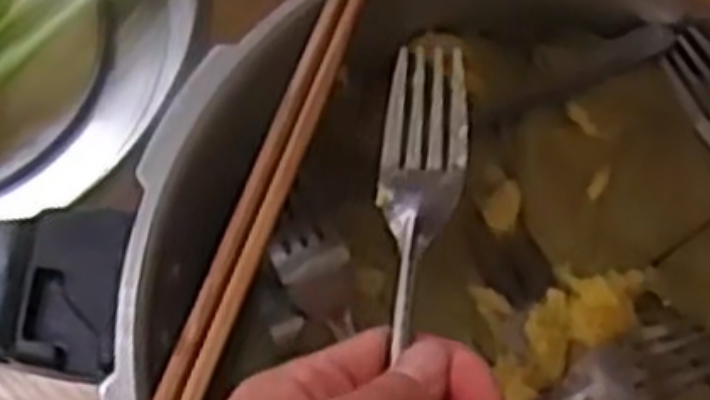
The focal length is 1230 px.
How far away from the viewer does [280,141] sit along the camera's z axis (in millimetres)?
368

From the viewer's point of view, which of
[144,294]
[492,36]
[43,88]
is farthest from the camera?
[43,88]

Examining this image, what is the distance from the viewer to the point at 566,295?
41.4 centimetres

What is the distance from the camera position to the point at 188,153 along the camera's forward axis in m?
0.38

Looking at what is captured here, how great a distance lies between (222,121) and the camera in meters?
0.38

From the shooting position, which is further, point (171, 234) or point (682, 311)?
point (682, 311)

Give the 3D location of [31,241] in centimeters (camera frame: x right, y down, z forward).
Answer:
(-9.8, 1.2, 38.2)

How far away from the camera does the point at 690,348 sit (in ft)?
1.35

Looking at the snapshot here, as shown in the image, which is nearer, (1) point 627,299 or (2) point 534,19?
(1) point 627,299

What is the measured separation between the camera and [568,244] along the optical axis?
0.42 metres

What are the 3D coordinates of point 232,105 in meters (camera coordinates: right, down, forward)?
(-0.038, -0.029, 0.381)

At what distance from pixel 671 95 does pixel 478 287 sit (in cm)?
9.8

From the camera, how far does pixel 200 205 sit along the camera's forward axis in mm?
378

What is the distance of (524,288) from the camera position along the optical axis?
41.9 cm

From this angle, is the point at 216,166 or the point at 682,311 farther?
the point at 682,311

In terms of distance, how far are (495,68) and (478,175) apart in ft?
0.15

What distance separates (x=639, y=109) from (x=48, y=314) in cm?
20.8

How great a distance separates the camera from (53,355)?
372 millimetres

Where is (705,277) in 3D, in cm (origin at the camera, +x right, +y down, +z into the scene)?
(12.1, 2.7, 42.3)

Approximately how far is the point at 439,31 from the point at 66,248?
15.9 cm

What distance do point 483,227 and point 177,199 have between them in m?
0.12

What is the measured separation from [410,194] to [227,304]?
0.06 metres

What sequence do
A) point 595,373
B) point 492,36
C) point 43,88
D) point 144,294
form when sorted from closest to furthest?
point 144,294, point 595,373, point 492,36, point 43,88
